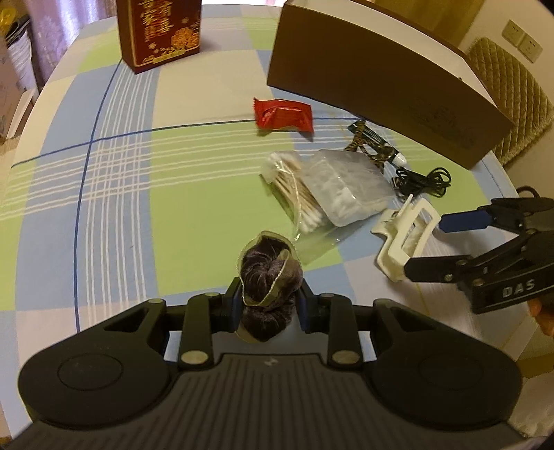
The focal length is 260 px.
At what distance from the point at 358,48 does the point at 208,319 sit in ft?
0.941

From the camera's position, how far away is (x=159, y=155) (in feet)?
0.738

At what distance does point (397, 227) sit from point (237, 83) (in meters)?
0.253

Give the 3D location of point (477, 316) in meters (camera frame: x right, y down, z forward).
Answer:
(0.229, 0.106, 0.203)

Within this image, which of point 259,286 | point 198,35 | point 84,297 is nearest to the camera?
point 259,286

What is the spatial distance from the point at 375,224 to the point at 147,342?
213 millimetres

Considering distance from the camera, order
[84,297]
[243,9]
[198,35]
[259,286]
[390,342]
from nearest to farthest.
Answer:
1. [390,342]
2. [259,286]
3. [84,297]
4. [198,35]
5. [243,9]

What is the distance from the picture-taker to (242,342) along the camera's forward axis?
159mm

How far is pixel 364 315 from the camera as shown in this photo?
0.302 ft

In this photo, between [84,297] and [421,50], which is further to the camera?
[421,50]

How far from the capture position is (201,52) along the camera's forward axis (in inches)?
12.65

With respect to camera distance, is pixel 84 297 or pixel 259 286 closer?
pixel 259 286

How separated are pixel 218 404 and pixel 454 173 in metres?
0.391

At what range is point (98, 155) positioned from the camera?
0.212m

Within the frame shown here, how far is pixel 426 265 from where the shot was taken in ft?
0.490

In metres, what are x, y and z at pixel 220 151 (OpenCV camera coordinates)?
(-0.048, -0.067, 0.239)

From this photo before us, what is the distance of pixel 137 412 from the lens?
0.121 ft

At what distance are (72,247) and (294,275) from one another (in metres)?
0.181

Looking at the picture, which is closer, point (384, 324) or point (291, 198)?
point (384, 324)

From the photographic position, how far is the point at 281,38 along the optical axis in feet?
0.775

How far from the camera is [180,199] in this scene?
0.683 feet

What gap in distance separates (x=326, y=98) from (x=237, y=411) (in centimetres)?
33.0

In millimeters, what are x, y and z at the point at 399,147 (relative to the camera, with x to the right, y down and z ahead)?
(166, -95, 295)
